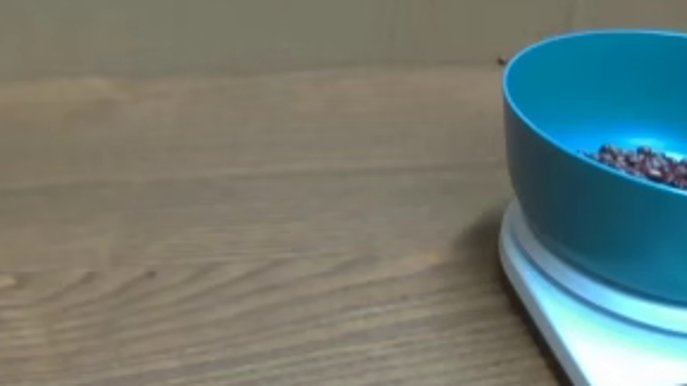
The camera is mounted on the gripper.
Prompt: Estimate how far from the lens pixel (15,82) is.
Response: Approximately 57.6 centimeters

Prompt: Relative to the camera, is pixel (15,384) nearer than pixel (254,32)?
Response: Yes

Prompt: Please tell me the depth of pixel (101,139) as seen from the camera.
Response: Approximately 50.4 centimeters

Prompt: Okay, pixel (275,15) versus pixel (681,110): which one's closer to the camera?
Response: Pixel (681,110)

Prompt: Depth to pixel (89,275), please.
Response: Approximately 38.4 centimeters

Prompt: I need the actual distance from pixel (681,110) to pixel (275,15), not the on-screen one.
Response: Approximately 30.2 centimeters

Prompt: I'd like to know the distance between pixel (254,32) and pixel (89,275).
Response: Approximately 27.4 centimeters

